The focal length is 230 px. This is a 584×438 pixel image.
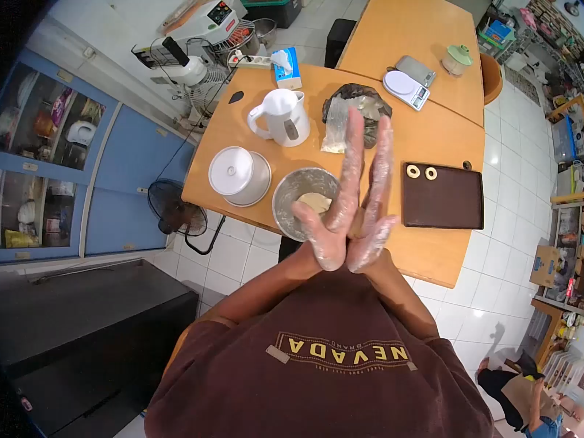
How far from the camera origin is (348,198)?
21.7 cm

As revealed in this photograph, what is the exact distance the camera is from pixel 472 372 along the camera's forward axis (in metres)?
1.169

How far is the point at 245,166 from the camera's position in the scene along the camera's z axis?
2.293 ft

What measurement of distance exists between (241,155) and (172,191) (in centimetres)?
85.7

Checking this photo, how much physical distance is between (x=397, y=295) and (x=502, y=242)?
1.798 m

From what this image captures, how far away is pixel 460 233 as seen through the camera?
2.187 feet

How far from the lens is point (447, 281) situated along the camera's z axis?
685mm

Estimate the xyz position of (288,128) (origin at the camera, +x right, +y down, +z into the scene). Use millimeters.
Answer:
(-15, -285, 671)

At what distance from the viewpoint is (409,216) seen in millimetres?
717

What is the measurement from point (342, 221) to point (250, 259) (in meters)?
1.380

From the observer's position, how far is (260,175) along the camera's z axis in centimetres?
75.3

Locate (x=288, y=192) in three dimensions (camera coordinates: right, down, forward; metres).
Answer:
(-0.013, -0.090, 0.765)

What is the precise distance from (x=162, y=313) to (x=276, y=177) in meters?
1.902

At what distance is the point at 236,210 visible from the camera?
828mm

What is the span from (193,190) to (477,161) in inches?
47.69

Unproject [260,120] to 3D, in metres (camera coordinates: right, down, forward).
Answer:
(-0.131, -0.383, 0.811)

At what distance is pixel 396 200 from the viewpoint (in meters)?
0.738

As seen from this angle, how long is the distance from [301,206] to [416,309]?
0.971ft
